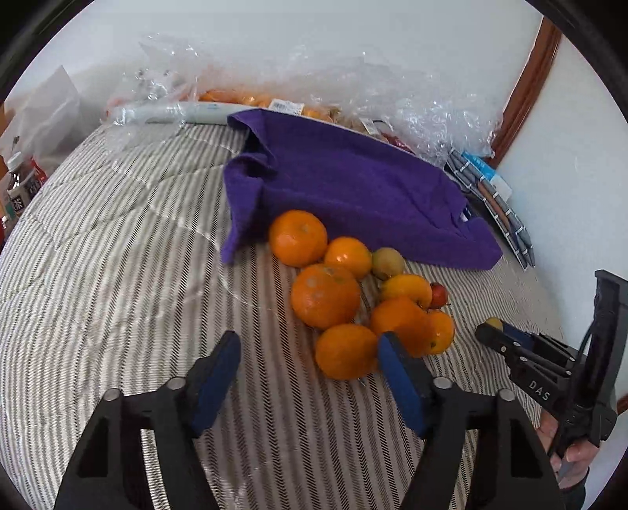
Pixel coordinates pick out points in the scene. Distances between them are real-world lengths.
As the crow flies, the point at (427, 324) to the point at (471, 106) is 43.9 cm.
The estimated depth of the point at (402, 469) from the camera is 10.1 cm.
The photo places the point at (427, 324) at a depth of 13.3 cm.
The point at (471, 106) appears at a camera distance of 29.1 cm.
Depth comparison of the point at (455, 244) and the point at (197, 395): the farther is the point at (455, 244).
Checking the point at (230, 354) against the point at (378, 229), the farther from the camera turns out to be the point at (378, 229).
